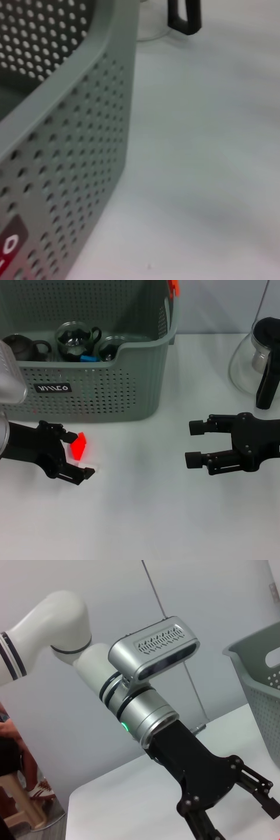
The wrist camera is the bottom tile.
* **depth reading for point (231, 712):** 794 millimetres
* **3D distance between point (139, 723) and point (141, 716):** 9 millimetres
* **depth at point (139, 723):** 416 millimetres
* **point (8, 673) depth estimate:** 455 millimetres
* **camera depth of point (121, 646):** 386 millimetres
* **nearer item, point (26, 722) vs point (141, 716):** point (141, 716)
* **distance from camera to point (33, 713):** 799 millimetres
